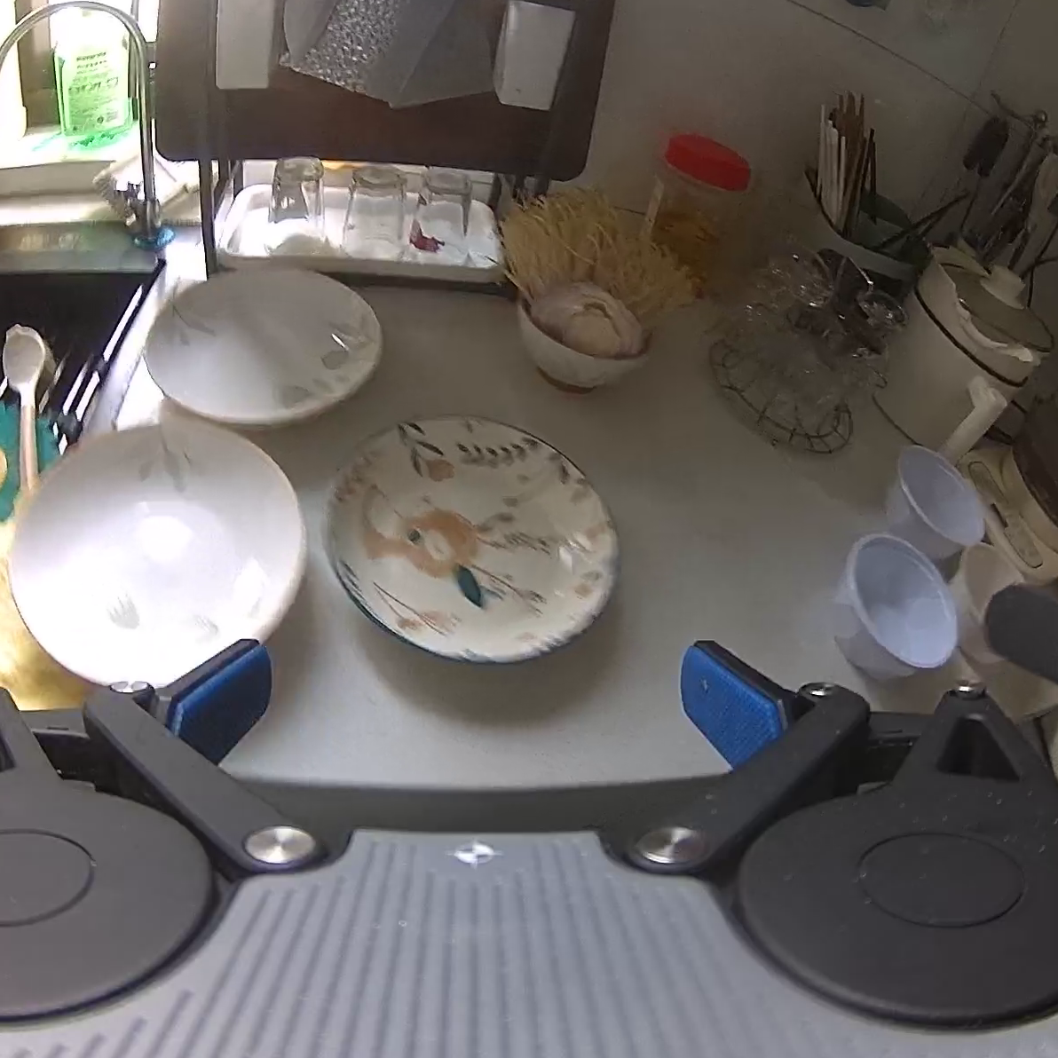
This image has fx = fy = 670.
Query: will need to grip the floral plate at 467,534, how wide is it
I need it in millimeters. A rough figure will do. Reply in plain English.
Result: I'd estimate 185 mm.
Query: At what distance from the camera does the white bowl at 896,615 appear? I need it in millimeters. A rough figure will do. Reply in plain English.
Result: 472 mm from the camera.
